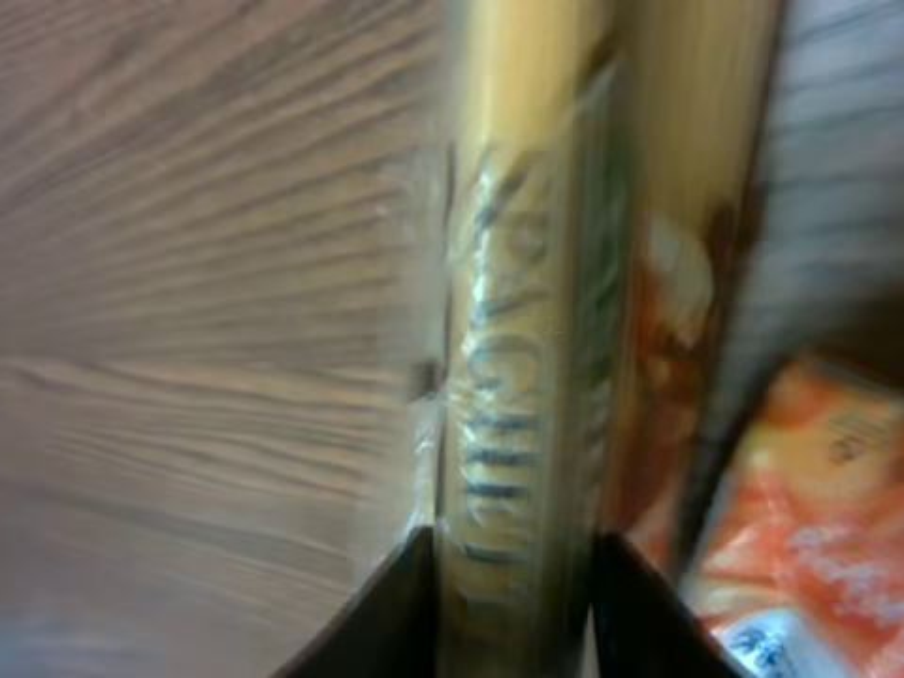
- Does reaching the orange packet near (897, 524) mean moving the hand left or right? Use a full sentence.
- Measured against the claw, the orange packet near (897, 524) lies right.
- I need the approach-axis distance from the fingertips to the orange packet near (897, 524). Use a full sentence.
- Counting only the direction the gripper points, the orange packet near (897, 524) is ahead of the jaw tips by 14 millimeters.
